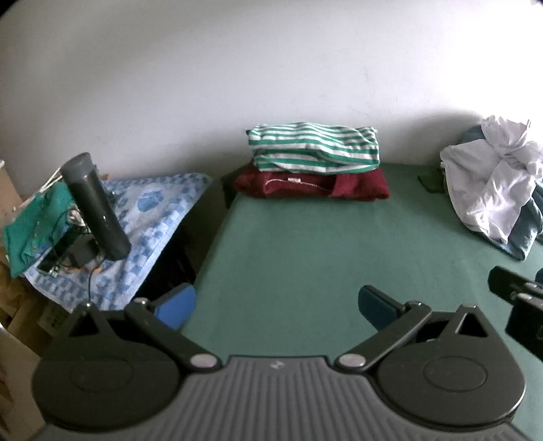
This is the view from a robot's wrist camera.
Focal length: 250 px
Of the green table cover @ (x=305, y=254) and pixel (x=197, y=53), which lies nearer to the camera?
the green table cover @ (x=305, y=254)
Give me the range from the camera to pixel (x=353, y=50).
around 44.3 cm
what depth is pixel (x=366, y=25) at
around 39.8 cm
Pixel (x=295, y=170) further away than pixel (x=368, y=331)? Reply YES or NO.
YES
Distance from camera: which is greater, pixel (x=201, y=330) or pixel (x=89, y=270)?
pixel (x=89, y=270)
